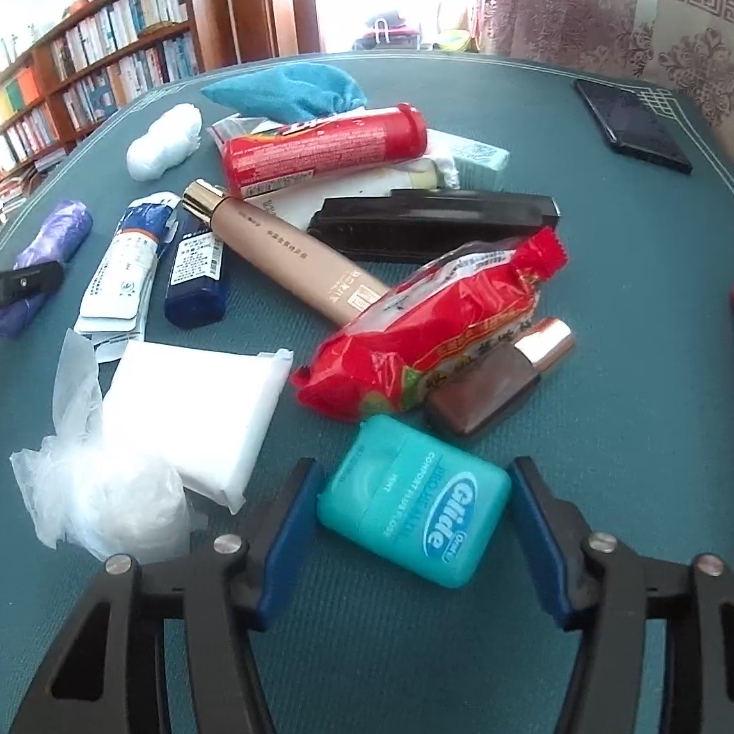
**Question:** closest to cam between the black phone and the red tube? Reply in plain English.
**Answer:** Closer: the red tube

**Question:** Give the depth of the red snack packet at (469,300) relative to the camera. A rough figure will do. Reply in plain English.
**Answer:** About 13 centimeters.

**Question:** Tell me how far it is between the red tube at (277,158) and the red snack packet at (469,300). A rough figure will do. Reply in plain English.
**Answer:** Somewhere around 10 centimeters.

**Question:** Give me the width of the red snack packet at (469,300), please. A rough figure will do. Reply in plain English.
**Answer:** I'd estimate 3 centimeters.

